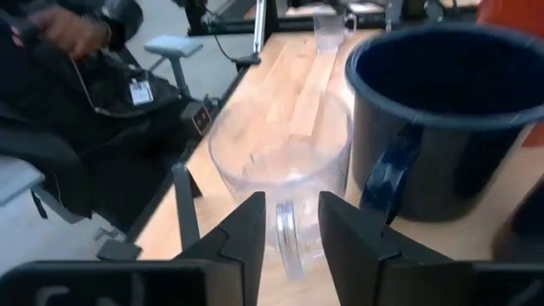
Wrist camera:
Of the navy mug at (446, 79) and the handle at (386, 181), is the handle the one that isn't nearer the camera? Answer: No.
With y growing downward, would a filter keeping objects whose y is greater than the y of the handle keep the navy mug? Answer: No.
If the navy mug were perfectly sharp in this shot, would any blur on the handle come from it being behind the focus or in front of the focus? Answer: In front of the focus.
